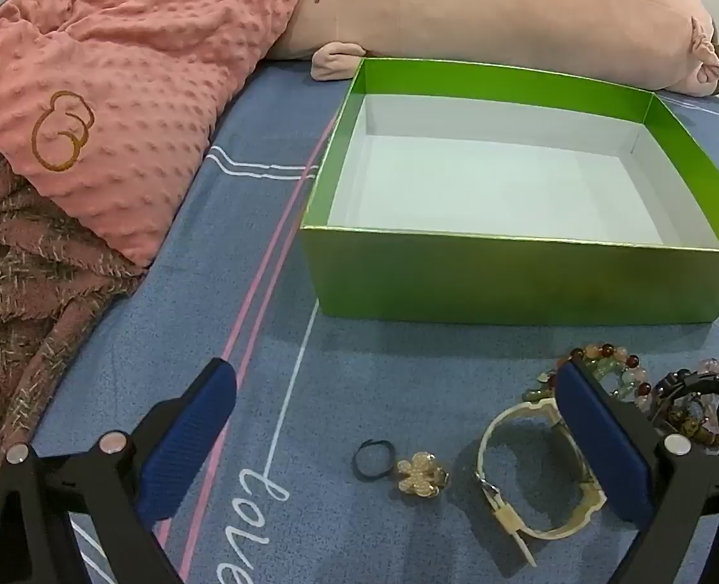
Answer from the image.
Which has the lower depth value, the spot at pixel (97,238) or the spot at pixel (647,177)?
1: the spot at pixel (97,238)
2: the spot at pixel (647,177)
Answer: 1
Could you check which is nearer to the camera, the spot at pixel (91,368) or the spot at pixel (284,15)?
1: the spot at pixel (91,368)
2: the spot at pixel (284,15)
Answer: 1
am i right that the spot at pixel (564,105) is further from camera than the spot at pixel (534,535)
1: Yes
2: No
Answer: 1
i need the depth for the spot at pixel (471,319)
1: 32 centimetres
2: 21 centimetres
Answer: 2
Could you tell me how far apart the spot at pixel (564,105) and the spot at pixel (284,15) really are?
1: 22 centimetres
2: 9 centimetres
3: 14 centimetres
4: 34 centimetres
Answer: 4
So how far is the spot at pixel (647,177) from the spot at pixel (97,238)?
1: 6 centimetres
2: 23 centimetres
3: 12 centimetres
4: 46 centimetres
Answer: 4
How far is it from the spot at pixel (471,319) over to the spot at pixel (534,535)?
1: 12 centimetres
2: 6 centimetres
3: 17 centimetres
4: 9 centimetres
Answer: 1
